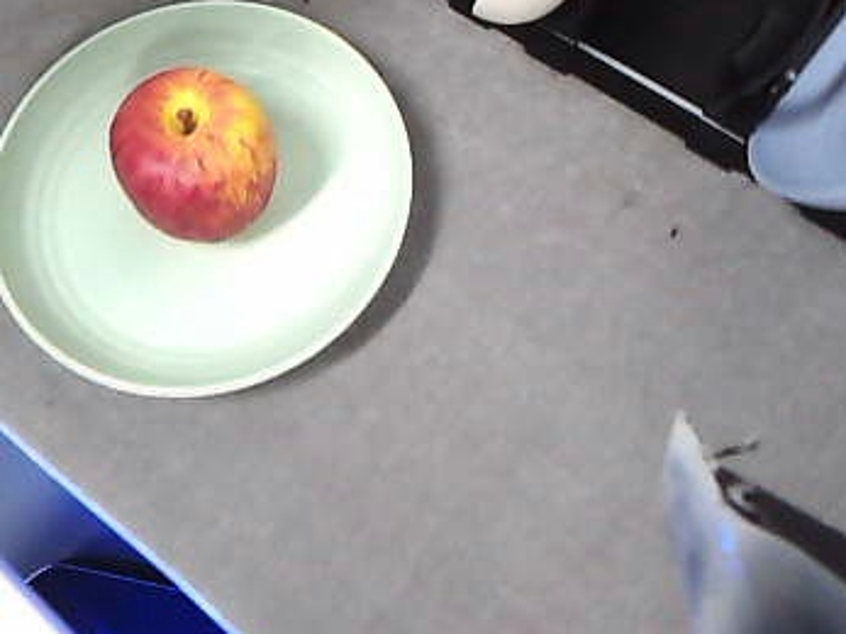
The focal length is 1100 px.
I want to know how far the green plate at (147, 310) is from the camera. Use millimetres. Estimated at 503 millimetres.
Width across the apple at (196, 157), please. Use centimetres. Close to 7.5 centimetres.
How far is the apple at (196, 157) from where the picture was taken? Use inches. It's roughly 18.0 inches from the lens.
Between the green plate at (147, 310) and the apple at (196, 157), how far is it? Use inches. Estimated: 3.4 inches.
